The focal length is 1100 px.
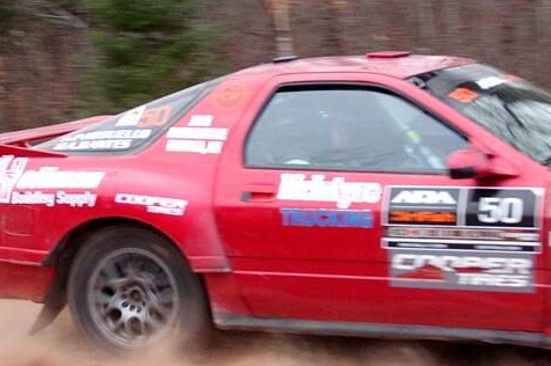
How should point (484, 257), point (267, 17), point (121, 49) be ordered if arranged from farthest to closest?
point (267, 17)
point (121, 49)
point (484, 257)

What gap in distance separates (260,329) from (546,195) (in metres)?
1.61

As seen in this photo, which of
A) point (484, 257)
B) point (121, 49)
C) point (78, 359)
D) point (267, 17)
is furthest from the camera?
point (267, 17)

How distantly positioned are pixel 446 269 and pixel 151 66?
6.46 m

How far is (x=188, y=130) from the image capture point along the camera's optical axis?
5807 millimetres

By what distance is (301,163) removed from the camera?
5.49 m

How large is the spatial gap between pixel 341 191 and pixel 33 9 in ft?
30.5

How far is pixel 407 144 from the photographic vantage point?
5320 mm

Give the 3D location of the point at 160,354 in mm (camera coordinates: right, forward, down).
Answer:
(-596, 5708, 895)

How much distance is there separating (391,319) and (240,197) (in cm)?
96

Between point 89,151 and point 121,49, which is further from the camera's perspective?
point 121,49

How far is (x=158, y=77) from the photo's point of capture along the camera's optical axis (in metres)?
11.0

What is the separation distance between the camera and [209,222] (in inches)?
218

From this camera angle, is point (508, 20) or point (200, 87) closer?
point (200, 87)

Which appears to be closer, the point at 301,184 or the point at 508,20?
the point at 301,184

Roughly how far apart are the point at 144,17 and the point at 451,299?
6.69 meters

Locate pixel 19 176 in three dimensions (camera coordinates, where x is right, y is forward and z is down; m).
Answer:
(-1.42, 6.11, -0.04)

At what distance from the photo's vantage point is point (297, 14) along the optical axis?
44.2 feet

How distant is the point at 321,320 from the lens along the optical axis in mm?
5435

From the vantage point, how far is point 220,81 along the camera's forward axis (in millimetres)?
5959

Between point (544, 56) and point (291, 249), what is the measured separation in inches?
289

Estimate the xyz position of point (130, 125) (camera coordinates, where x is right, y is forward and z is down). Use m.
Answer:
(-0.80, 6.08, -0.32)

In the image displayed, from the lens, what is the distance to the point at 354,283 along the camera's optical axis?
5.28m
